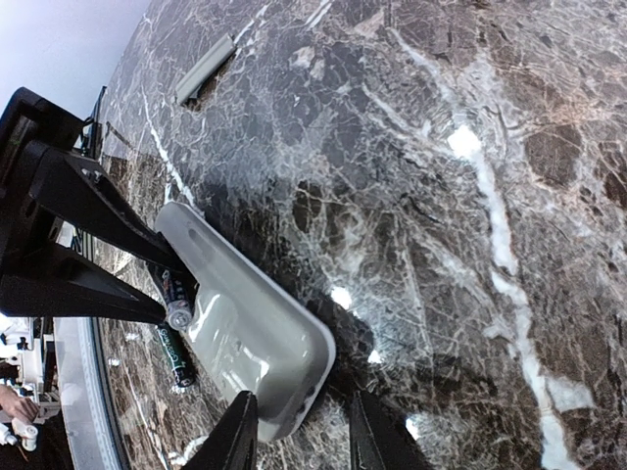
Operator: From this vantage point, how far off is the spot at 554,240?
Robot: Its depth is about 0.066 m.
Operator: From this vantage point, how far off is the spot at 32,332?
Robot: Its depth is about 2.382 m.
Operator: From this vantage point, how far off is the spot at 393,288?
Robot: Its depth is about 0.095 m.
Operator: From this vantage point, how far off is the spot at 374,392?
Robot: Its depth is about 0.094 m.
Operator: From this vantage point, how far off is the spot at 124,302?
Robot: Its depth is about 0.134 m.
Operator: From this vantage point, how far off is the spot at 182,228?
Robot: Its depth is about 0.152 m.
